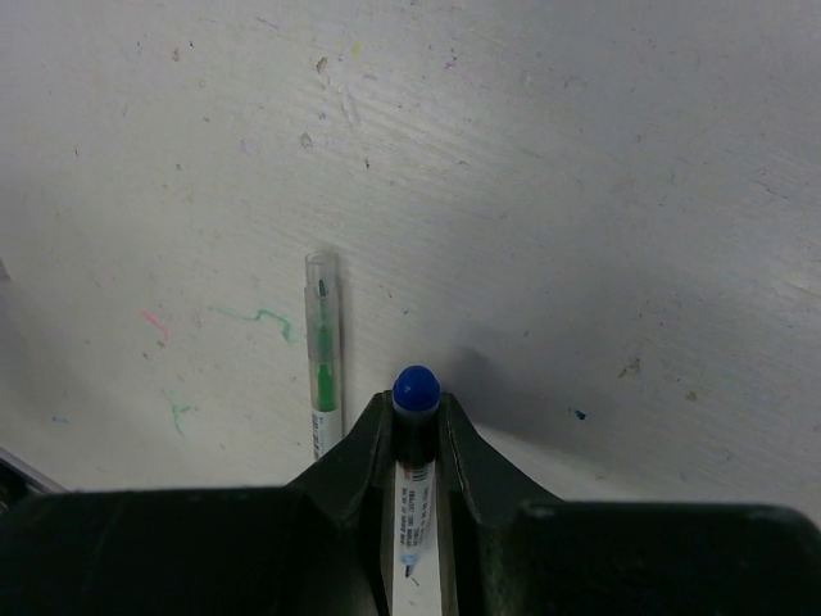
1. Check the distance from my fingertips to the blue-ended pen near column 414, row 385. [m]
Approx. 0.028 m.
